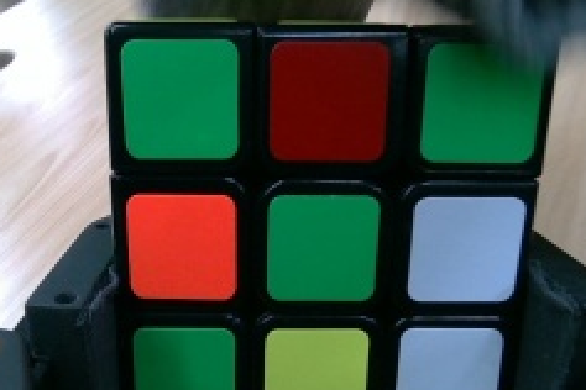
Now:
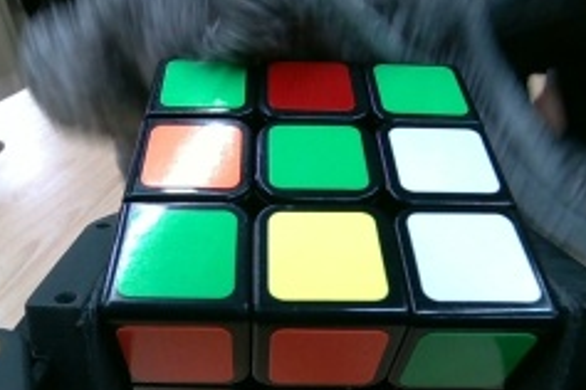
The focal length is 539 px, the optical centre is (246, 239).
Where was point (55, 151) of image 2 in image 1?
[71, 58]
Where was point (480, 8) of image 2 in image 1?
moved
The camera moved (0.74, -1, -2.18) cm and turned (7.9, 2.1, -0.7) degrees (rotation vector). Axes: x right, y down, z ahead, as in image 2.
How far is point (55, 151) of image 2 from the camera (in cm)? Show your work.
Match in image 1: (71, 58)
Lens distortion: small
Corrected for the turn = (71, 58) rotated by (-7.9, -2.1, 0.7) degrees = (57, 134)
Shift in y = 134 - 151 = -17 px
Pixels from centre = 134 - 239 = -105 px
Depth = (focal length · move down - pixels from centre · move ahead) / shift = (539 · (-1) - (-105) · (-2.18)) / (-17) = (-539 - 228.9) / (-17) = -767.9 / (-17) = 45.2 cm
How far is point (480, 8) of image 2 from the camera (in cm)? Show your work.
Match in image 1: it moved, so can't triangulate
Depth by eye ≈ 11.5 cm
